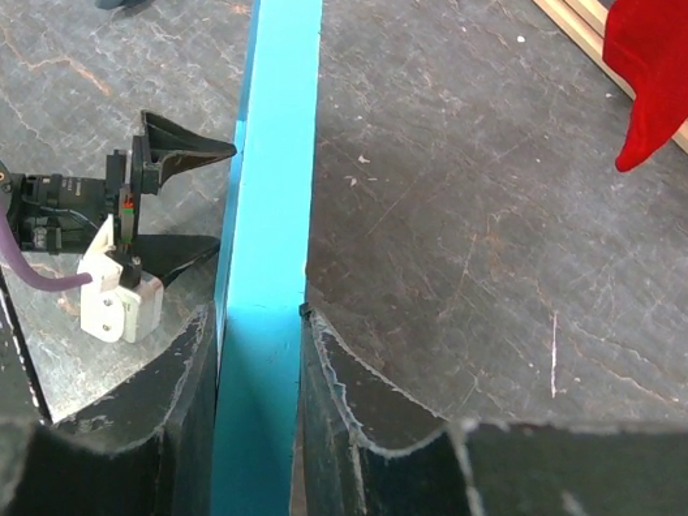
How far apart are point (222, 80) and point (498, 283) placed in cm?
33.3

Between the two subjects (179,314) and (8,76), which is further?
(8,76)

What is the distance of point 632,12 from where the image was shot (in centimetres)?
44.9

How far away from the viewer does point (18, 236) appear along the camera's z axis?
35.6 cm

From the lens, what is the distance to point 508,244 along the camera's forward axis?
0.501 m

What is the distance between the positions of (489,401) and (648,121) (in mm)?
228

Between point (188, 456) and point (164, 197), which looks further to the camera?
point (164, 197)

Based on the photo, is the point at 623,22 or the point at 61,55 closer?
the point at 623,22

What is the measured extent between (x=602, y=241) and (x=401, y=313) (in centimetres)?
17.8

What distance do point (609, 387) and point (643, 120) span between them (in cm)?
19.9

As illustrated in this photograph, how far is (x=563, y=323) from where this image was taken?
1.566 feet

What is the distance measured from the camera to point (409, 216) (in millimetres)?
511

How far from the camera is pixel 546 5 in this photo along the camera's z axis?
1.896 ft

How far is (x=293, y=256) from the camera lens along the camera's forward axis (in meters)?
0.147

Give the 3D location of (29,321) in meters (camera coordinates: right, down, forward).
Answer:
(-0.285, 0.058, 0.477)

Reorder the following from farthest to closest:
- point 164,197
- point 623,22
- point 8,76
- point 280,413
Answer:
point 8,76, point 164,197, point 623,22, point 280,413

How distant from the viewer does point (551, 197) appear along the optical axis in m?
0.517

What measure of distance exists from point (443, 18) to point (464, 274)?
0.900ft

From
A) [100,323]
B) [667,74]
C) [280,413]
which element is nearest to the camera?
[280,413]

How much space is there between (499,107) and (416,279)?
189mm

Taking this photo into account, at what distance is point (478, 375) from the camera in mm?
463

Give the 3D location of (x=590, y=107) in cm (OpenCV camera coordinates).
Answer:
(22.3, -13.8, 54.9)

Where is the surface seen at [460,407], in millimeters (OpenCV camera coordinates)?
(89, 116, 455)
